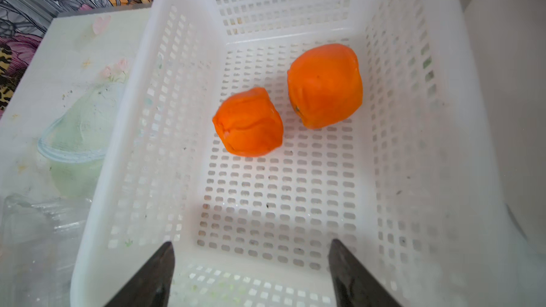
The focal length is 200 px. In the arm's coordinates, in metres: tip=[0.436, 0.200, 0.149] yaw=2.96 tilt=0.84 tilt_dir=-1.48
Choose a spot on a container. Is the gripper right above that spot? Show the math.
Container: pixel (387, 181)
Where the gripper would land: (288, 227)
Gap right in the image: about 0.096 m
Gap up in the image: about 0.040 m
Image right, in the arm's axes = (cos(yaw), sin(yaw)) = (cos(2.96), sin(2.96)) = (-0.984, 0.181)
Image up, in the arm's axes = (-sin(yaw), cos(yaw)) = (-0.181, -0.984)
Move = gap right * image right + gap up * image up = 0.096 * (-0.984, 0.181) + 0.040 * (-0.181, -0.984) = (-0.102, -0.022) m
New position = tip + move = (0.436, 0.200) + (-0.102, -0.022) = (0.334, 0.178) m
Length of the move = sqrt((-0.102)^2 + (-0.022)^2) = 0.104 m
Lined up (within 0.02 m)? 0.104 >= 0.02, so no
